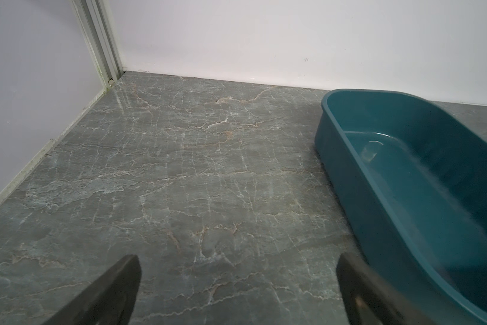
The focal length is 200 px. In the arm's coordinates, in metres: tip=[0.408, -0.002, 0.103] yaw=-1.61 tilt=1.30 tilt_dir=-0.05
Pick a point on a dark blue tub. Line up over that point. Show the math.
Dark blue tub: pixel (426, 185)
Going straight down, the gripper lands at: (225, 315)
Error right in the image ≈ 0.246 m
Error up in the image ≈ 0.122 m
Image right, in the arm's axes = (cos(yaw), sin(yaw)) = (cos(-1.61), sin(-1.61)) = (-0.039, -0.999)
Image up, in the arm's axes = (-sin(yaw), cos(yaw)) = (0.999, -0.039)
Move = error right × image right + error up × image up = 0.246 × (-0.039, -0.999) + 0.122 × (0.999, -0.039) = (0.112, -0.251) m
New position = tip + move = (0.408, -0.002) + (0.112, -0.251) = (0.520, -0.253) m
Length of the move = √(0.112² + (-0.251)²) = 0.275 m
Lined up to begin with (within 0.02 m)? 0.275 ≥ 0.02, so no
